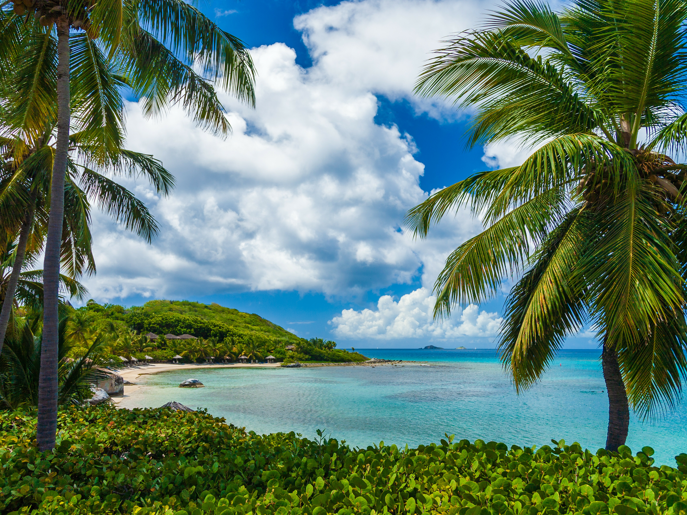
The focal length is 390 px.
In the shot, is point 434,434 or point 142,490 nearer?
point 142,490

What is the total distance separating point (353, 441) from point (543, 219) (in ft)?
37.2

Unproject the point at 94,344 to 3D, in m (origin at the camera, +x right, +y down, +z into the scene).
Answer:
(-5.34, 1.86, 8.20)

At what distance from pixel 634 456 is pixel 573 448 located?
20.3 inches

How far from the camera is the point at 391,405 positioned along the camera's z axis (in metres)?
23.1

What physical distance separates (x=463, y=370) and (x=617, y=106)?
61993mm

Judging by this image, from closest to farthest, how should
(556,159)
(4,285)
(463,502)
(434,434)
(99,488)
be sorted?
1. (463,502)
2. (99,488)
3. (556,159)
4. (4,285)
5. (434,434)

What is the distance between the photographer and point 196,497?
2.74 m

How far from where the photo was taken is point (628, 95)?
4.75 m

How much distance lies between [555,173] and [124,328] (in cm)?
5065

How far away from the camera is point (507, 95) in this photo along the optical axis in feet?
17.4

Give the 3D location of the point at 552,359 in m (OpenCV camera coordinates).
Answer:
(3.16, 1.55, 6.11)

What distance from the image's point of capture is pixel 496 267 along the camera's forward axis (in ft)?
16.9

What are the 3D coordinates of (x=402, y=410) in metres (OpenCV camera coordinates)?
(3.11, 8.21, 21.24)

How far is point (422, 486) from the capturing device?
8.35 ft

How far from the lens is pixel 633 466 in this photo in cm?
299

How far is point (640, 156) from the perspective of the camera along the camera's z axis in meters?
4.79

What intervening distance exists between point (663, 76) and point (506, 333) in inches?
141

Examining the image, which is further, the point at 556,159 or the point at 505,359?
the point at 505,359

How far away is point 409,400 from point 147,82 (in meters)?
23.8

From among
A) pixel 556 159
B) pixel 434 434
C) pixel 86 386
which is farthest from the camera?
pixel 434 434

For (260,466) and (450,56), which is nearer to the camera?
(260,466)

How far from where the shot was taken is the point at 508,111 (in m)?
5.64
